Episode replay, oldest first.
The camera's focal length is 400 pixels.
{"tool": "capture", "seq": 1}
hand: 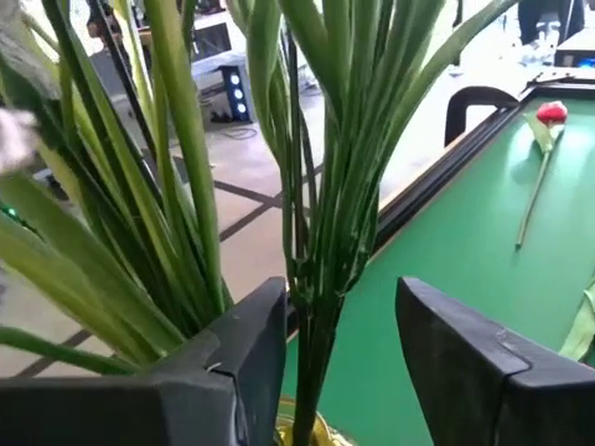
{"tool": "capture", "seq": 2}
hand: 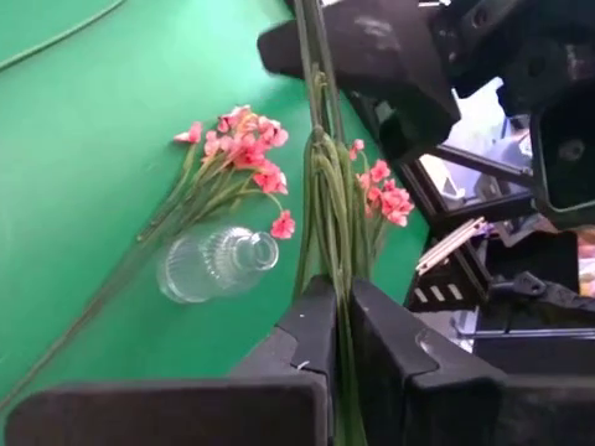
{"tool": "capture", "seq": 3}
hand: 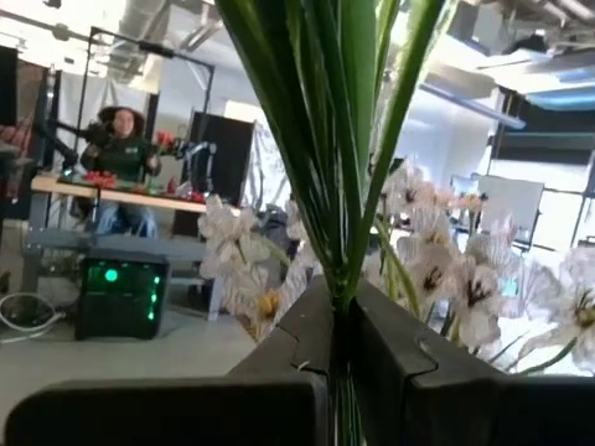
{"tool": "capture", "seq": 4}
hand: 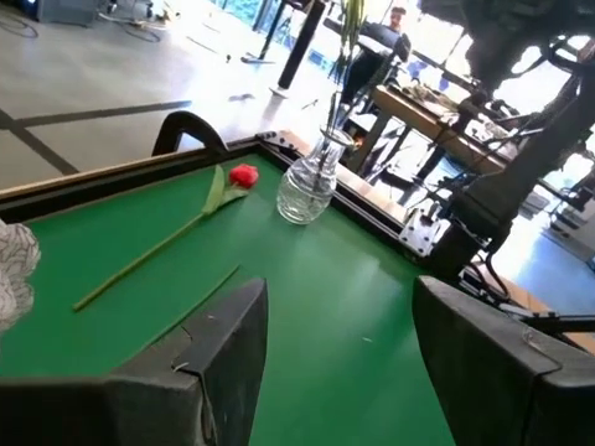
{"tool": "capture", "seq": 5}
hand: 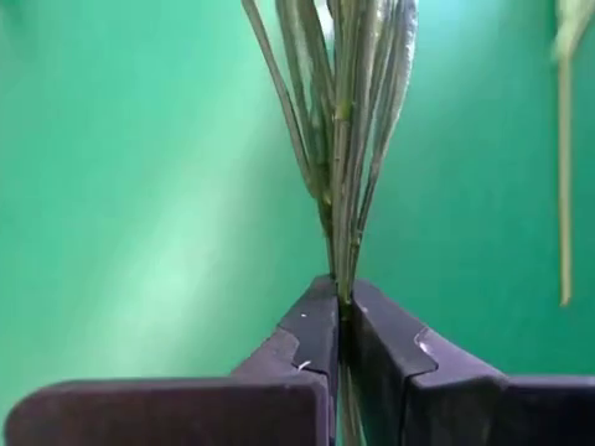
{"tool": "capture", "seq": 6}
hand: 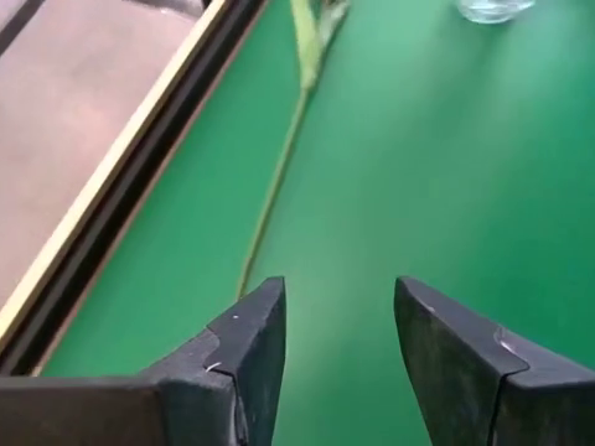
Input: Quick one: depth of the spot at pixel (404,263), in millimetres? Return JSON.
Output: {"result_mm": 272}
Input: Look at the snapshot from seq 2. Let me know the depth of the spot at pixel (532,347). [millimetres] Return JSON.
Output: {"result_mm": 2275}
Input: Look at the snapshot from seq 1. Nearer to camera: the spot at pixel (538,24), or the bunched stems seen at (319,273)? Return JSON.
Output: {"result": "bunched stems seen at (319,273)"}
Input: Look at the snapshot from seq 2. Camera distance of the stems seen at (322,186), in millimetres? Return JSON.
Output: {"result_mm": 107}
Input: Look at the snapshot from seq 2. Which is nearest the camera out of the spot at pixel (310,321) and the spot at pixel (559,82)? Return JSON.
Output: {"result": "spot at pixel (310,321)"}
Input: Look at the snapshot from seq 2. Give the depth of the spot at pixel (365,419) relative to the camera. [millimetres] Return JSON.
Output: {"result_mm": 84}
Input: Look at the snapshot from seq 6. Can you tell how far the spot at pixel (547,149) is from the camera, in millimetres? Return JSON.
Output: {"result_mm": 293}
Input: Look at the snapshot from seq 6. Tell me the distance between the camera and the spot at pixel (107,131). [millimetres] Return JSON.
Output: {"result_mm": 1312}
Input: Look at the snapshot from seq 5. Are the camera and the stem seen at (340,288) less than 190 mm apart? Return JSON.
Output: {"result": true}
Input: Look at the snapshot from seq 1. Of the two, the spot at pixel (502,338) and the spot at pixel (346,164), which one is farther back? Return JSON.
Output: {"result": "spot at pixel (346,164)"}
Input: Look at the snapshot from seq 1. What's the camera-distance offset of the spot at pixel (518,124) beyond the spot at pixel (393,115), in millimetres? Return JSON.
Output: {"result_mm": 483}
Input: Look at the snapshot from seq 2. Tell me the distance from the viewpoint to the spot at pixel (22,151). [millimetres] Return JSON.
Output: {"result_mm": 331}
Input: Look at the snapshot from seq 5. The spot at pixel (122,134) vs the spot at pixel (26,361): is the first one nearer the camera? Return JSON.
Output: {"result": false}
